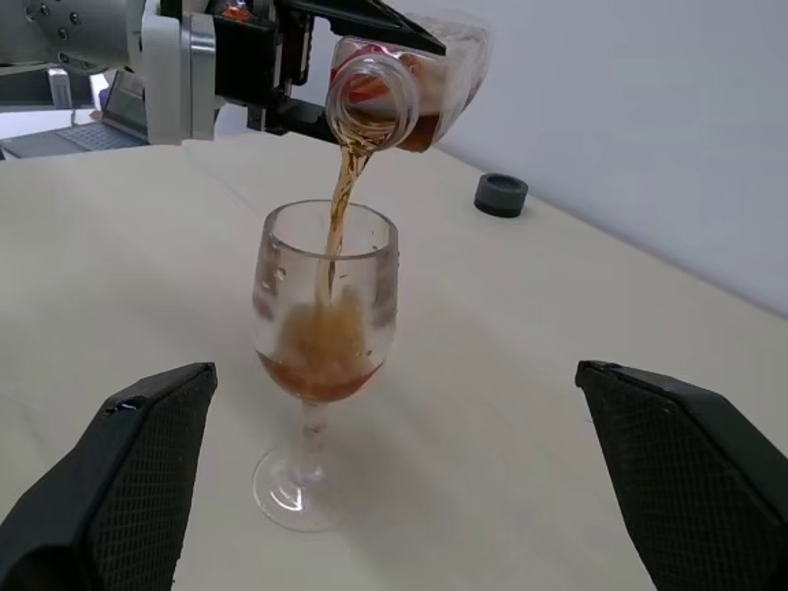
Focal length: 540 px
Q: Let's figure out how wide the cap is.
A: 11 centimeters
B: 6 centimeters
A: B: 6 centimeters
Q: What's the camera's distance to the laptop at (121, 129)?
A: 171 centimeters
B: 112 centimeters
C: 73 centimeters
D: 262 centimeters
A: B: 112 centimeters
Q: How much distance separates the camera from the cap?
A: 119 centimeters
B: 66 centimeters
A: B: 66 centimeters
